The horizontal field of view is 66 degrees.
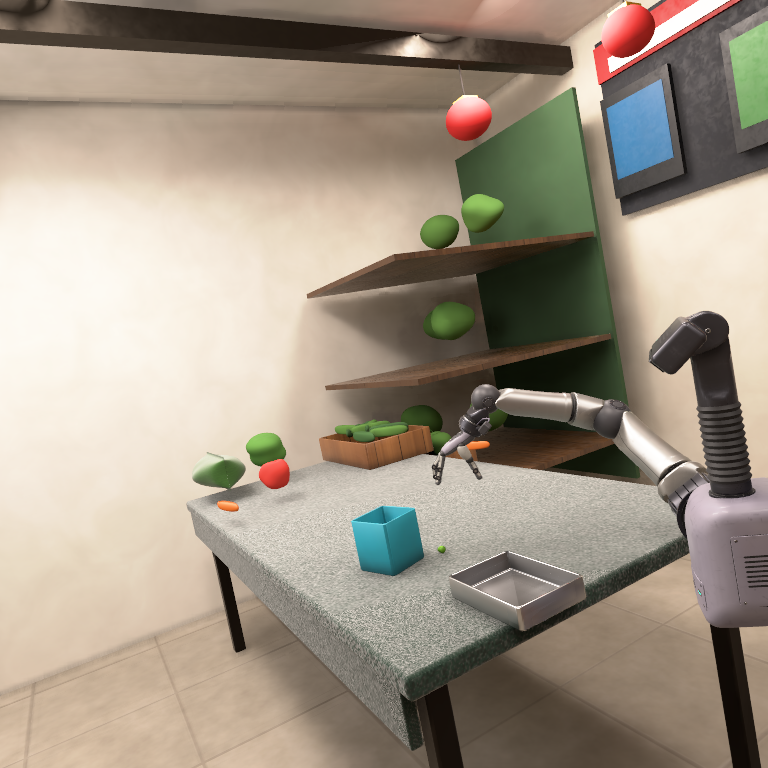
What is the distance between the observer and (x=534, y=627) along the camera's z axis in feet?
3.925

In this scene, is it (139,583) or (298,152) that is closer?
(139,583)

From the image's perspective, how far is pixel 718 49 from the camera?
114.15 inches

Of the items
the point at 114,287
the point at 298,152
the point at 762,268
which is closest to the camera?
the point at 762,268

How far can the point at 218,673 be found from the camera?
9.224ft

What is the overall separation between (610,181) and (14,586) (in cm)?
402.5

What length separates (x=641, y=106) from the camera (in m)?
3.251

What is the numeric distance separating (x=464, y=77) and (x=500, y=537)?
3.367 meters

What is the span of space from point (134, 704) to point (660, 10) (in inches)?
167.68

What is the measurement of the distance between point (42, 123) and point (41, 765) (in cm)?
305.8

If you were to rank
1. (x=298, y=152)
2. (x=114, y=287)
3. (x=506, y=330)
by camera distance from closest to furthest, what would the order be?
(x=114, y=287) < (x=298, y=152) < (x=506, y=330)

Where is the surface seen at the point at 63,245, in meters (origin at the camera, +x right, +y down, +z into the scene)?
(-1.731, -0.748, 3.214)

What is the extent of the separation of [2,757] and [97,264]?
2358mm

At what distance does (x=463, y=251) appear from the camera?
299.1cm

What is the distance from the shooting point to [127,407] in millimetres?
3340

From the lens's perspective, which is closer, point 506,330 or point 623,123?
point 623,123

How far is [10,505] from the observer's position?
3.064m

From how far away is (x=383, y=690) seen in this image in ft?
3.851

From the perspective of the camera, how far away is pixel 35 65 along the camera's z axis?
112.17 inches

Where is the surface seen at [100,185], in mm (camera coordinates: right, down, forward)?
(-1577, -1104, 3309)

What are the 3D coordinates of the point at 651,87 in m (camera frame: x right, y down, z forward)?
(1.430, -1.585, 3.180)

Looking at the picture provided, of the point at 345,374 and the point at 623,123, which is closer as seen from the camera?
the point at 623,123

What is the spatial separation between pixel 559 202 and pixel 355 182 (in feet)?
4.470
